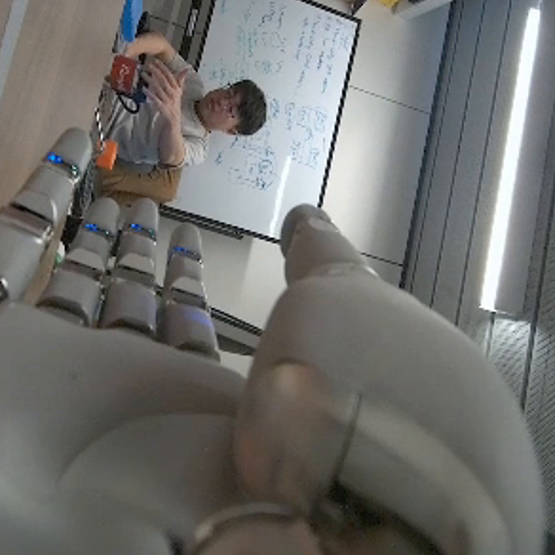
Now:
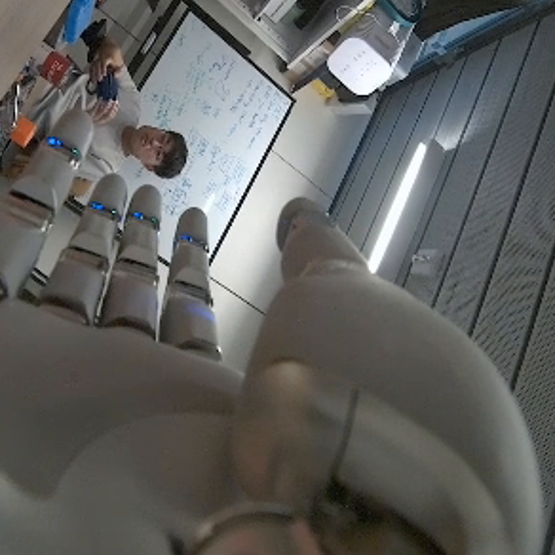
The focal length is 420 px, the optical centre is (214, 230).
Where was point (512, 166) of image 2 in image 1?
out of view
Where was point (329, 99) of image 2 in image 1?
[397, 5]
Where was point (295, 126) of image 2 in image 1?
[367, 49]
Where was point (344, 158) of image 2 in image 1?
[432, 64]
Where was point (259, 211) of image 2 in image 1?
[353, 153]
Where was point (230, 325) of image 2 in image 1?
hidden
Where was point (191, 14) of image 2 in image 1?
out of view
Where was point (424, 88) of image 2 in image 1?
out of view
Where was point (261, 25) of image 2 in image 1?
out of view
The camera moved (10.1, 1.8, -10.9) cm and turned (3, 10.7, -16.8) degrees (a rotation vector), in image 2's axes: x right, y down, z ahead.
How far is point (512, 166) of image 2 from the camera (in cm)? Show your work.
Match in image 1: out of view, so can't triangulate
Depth by eye: about 176.5 cm
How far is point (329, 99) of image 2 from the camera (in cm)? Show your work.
Match in image 1: (397, 5)
Lens distortion: small, but non-square pixels can throw off triangulation
Depth by eye: about 265.2 cm
